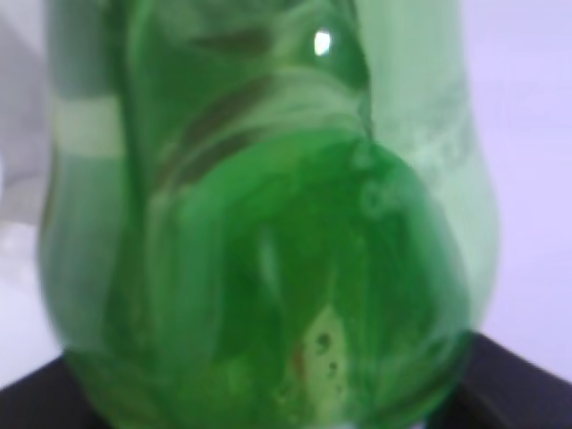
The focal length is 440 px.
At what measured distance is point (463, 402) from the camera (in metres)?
0.059

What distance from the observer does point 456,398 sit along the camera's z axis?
62 mm

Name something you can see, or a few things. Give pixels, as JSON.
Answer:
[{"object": "green bottle", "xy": [269, 224]}]

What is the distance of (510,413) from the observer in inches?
2.18

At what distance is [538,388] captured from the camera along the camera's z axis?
0.204ft

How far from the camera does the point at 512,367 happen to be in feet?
0.225
